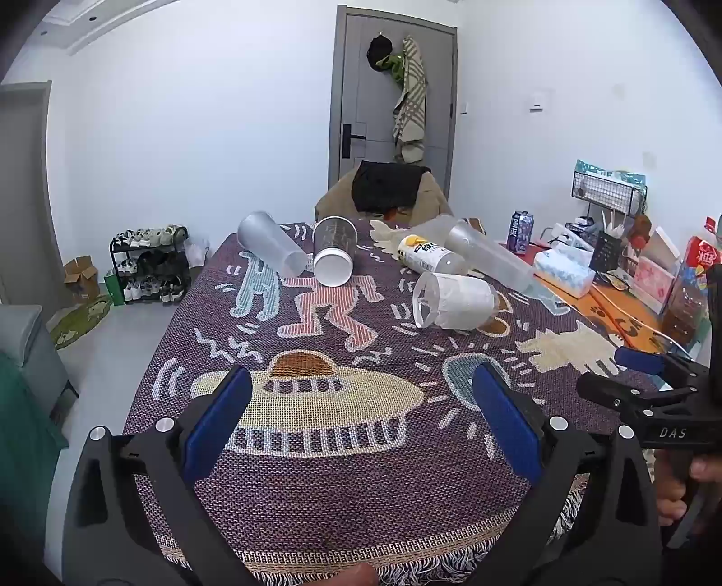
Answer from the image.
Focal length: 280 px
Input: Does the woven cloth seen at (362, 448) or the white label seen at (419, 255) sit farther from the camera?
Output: the white label
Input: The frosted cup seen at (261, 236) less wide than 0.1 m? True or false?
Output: true
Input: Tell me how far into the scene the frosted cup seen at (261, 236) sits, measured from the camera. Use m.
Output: 0.48 m
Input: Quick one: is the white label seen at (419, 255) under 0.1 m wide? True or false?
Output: true
